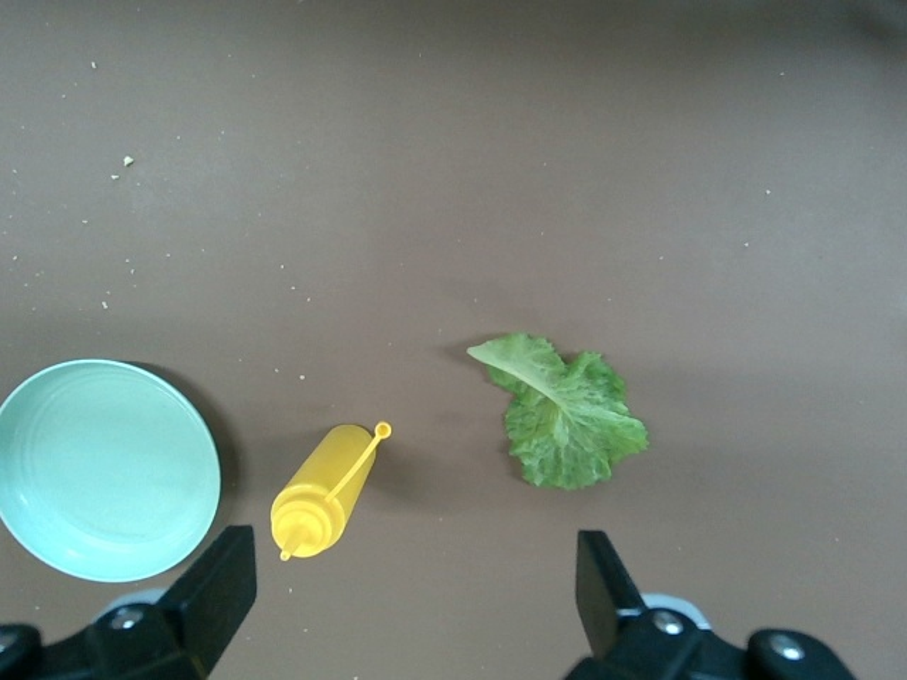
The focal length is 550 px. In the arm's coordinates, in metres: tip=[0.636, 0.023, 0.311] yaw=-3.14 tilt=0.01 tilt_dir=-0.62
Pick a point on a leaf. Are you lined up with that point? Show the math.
Leaf: at (571, 425)
Going straight down, the gripper lands at: (444, 371)
Error right in the image ≈ 0.107 m
Error up in the image ≈ -0.043 m
Image right, in the arm's axes = (cos(yaw), sin(yaw)) = (cos(-3.14), sin(-3.14)) = (-1.000, -0.002)
Image up, in the arm's axes = (-sin(yaw), cos(yaw)) = (0.002, -1.000)
Move = error right · image right + error up · image up = 0.107 · (-1.000, -0.002) + (-0.043) · (0.002, -1.000) = (-0.107, 0.043) m
Target = tip + move = (0.636, 0.023) + (-0.107, 0.043) = (0.529, 0.066) m
Distance to move = √((-0.107)² + 0.043²) = 0.115 m
Lined up (within 0.02 m)? 0.115 ≥ 0.02, so no
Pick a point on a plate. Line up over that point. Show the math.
Plate: at (111, 471)
Going straight down, the gripper lands at: (444, 371)
Error right in the image ≈ -0.297 m
Error up in the image ≈ -0.087 m
Image right, in the arm's axes = (cos(yaw), sin(yaw)) = (cos(-3.14), sin(-3.14)) = (-1.000, -0.002)
Image up, in the arm's axes = (-sin(yaw), cos(yaw)) = (0.002, -1.000)
Move = error right · image right + error up · image up = -0.297 · (-1.000, -0.002) + (-0.087) · (0.002, -1.000) = (0.297, 0.088) m
Target = tip + move = (0.636, 0.023) + (0.297, 0.088) = (0.933, 0.111) m
Distance to move = √(0.297² + 0.088²) = 0.310 m
Already lined up (within 0.02 m)? 0.310 ≥ 0.02, so no
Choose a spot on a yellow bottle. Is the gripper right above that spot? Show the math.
Yellow bottle: at (313, 509)
Going straight down, the gripper lands at: (444, 371)
Error right in the image ≈ -0.078 m
Error up in the image ≈ -0.061 m
Image right, in the arm's axes = (cos(yaw), sin(yaw)) = (cos(-3.14), sin(-3.14)) = (-1.000, -0.002)
Image up, in the arm's axes = (-sin(yaw), cos(yaw)) = (0.002, -1.000)
Move = error right · image right + error up · image up = -0.078 · (-1.000, -0.002) + (-0.061) · (0.002, -1.000) = (0.078, 0.061) m
Target = tip + move = (0.636, 0.023) + (0.078, 0.061) = (0.714, 0.084) m
Distance to move = √(0.078² + 0.061²) = 0.099 m
Lined up (within 0.02 m)? 0.099 ≥ 0.02, so no
